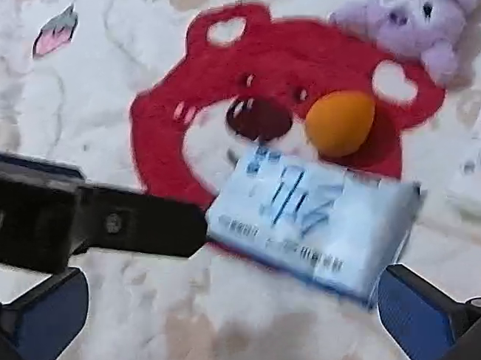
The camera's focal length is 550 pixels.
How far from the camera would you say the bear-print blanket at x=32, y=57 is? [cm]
55.8 centimeters.
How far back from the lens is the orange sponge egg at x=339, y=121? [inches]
13.6 inches.
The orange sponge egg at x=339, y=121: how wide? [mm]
44 millimeters.
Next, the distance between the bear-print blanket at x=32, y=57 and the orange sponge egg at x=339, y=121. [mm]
362 millimeters.
